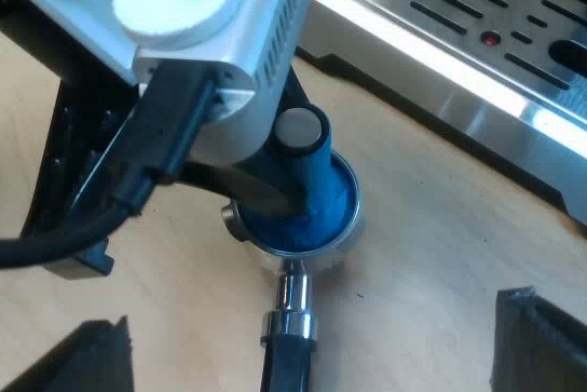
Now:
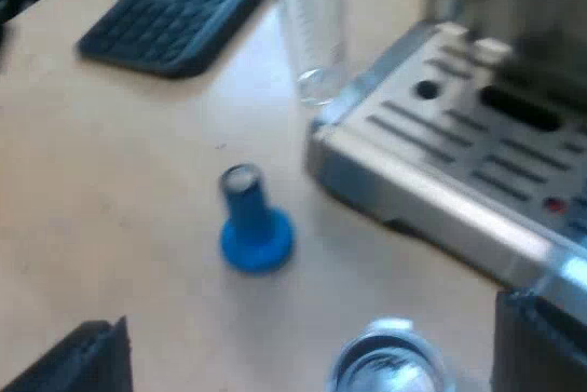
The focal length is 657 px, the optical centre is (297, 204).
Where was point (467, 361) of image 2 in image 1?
[390, 198]
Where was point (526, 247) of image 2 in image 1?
[458, 79]
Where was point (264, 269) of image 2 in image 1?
hidden
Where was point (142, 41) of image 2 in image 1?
out of view
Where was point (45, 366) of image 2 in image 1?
on the gripper
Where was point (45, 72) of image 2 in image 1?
out of view
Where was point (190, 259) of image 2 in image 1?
hidden
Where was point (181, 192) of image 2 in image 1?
hidden
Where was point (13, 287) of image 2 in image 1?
out of view
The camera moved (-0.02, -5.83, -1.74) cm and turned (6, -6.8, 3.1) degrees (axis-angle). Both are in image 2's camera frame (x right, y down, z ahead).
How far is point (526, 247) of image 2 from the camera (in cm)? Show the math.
Match in image 1: (458, 79)
Lens distortion: small
Corrected for the turn = (458, 79) rotated by (-6, 6.8, -3.1) degrees = (535, 135)
Disparity in y = 135 − 247 = -112 px
Pixels from centre = 135 − 204 = -69 px
Depth = (focal length × move down − pixels from centre × move ahead) / disparity = (657 × (-5.83) − (-69) × (-1.74)) / (-112) = (-3830.31 − 120.06) / (-112) = -3950.37 / (-112) = 35.3 cm
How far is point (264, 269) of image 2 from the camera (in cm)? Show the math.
Match in image 1: hidden, so can't triangulate
Estimated depth ≈ 42.7 cm
